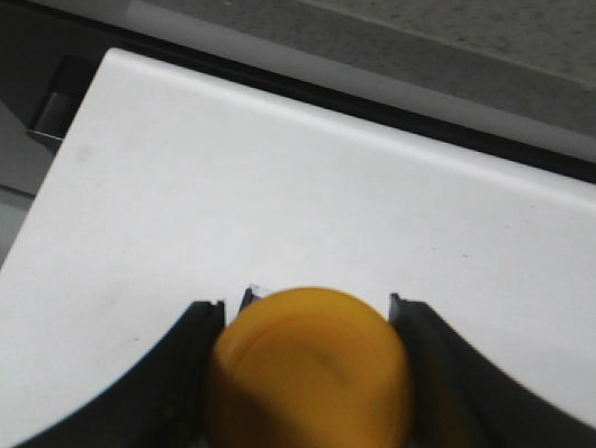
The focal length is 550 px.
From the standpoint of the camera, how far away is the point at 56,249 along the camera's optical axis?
1.068ft

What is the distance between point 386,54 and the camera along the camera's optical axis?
0.927 ft

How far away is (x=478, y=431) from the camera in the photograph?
7.6cm

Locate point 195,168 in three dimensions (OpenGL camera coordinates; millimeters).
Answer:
(-64, 35, -342)

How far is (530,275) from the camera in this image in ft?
1.075

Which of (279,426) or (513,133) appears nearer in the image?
(279,426)

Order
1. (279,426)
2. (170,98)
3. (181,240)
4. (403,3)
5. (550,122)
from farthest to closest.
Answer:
1. (170,98)
2. (181,240)
3. (550,122)
4. (403,3)
5. (279,426)

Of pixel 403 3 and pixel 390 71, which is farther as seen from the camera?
pixel 390 71

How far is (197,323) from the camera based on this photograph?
4.18 inches

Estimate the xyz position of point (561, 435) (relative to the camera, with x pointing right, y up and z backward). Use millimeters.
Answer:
(33, -26, -70)

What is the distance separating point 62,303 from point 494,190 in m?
0.265

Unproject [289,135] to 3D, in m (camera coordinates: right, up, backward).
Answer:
(-0.005, 0.056, -0.350)

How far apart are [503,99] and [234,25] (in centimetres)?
15.0

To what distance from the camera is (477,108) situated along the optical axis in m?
0.313

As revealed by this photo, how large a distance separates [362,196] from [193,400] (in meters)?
0.257

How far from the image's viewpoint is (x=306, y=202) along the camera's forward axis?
0.338 m

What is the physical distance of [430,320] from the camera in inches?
4.23

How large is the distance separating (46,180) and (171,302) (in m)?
0.108

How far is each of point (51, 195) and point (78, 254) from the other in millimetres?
42

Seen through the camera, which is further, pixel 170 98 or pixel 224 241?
pixel 170 98

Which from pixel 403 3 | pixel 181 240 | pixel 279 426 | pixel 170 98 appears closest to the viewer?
pixel 279 426

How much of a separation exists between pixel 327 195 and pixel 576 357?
0.170 m

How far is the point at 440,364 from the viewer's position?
0.092 meters
